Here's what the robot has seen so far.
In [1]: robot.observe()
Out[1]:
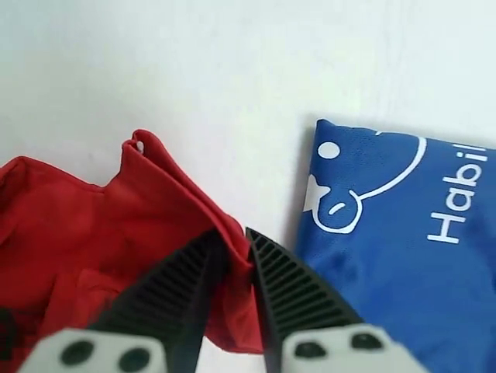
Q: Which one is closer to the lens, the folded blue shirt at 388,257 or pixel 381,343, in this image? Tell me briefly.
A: Pixel 381,343 is the nearer one.
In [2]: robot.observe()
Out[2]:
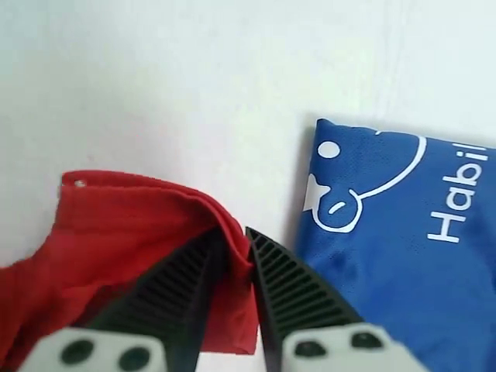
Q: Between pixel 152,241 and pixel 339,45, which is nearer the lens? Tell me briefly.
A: Going with pixel 152,241.
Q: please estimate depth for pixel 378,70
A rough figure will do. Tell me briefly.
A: Approximately 21cm.
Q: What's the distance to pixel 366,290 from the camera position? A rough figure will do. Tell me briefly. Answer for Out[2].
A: Roughly 19cm.
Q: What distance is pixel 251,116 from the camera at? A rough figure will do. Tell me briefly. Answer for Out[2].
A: The depth is 21cm.
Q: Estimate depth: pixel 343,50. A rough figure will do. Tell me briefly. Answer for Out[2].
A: 21cm or so.
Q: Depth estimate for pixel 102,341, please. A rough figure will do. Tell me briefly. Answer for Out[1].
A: It's 7cm away.
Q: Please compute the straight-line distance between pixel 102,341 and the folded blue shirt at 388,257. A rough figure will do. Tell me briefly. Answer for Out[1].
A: That's roughly 16cm.
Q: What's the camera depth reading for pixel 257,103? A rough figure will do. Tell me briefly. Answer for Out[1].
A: Its depth is about 21cm.
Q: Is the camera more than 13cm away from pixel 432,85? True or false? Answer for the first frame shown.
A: True.
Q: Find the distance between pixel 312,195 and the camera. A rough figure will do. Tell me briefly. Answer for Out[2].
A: The depth is 20cm.
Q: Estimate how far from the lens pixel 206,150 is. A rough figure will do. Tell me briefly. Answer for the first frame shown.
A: Pixel 206,150 sits about 21cm away.
